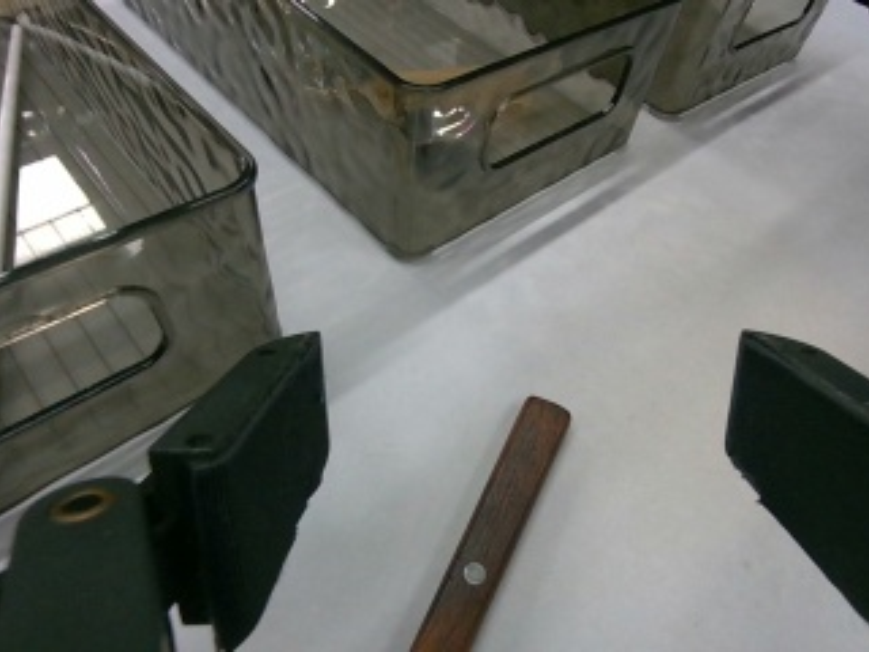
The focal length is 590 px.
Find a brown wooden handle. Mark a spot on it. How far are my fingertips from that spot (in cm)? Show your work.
Where the fingertips would meet: pixel (533, 366), depth ~ 11.4 cm
Brown wooden handle: pixel (460, 604), depth ~ 15.3 cm
Ahead = object depth - fingertip depth = 15.3 - 11.4 = 3.9 cm
Right of the fingertips ~ -1.5 cm
Down from the fingertips ~ 6.5 cm
Straight-line distance = sqrt(ahead**2 + right**2 + down**2) = sqrt(3.9**2 + (-1.5)**2 + 6.5**2) = 7.7 cm
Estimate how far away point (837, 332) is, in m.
0.243
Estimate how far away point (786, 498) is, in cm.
8.7
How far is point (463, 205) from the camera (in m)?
0.229
